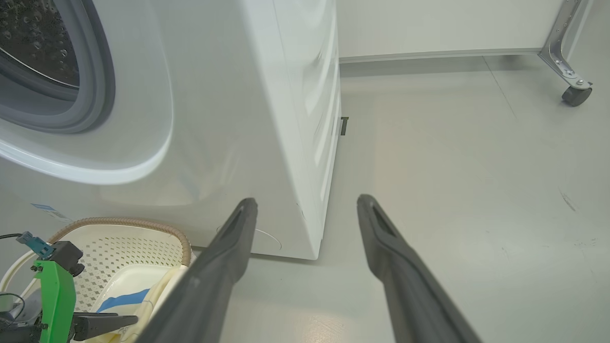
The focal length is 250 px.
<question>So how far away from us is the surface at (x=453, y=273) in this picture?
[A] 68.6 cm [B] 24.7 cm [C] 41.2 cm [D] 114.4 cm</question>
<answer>C</answer>
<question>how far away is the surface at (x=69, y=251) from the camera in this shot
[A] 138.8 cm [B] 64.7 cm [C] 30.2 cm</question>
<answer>C</answer>
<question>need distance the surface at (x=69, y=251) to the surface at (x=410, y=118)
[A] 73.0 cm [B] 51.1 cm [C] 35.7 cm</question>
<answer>A</answer>
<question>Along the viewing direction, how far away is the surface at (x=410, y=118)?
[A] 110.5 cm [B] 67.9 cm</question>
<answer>B</answer>
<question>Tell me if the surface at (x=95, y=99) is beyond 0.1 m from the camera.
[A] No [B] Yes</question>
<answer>B</answer>
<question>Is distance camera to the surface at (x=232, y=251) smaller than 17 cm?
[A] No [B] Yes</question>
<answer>B</answer>
